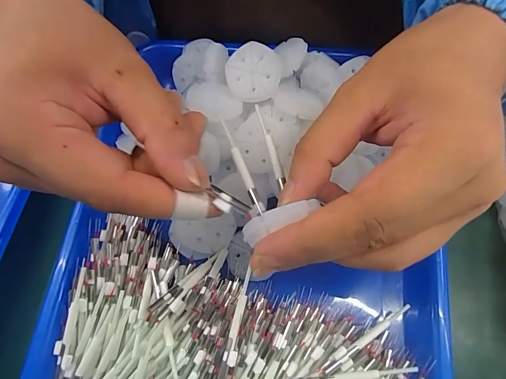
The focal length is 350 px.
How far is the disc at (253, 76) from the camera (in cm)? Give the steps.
Edges: (253, 41), (253, 104)
Real span ≈ 4.3 cm
Span in pixels = 104 − 41 = 63 px
Distance from the camera = focal length × real span ÷ span in pixels = 350 × 4.3 ÷ 63 = 23.9 cm
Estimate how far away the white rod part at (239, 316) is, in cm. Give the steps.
Edges: (248, 266), (230, 367)
Real span ≈ 6.0 cm
Span in pixels = √((248 − 230)² + (367 − 266)²) = 103 px
Distance from the camera = focal length × real span ÷ span in pixels = 350 × 6.0 ÷ 103 = 20.4 cm
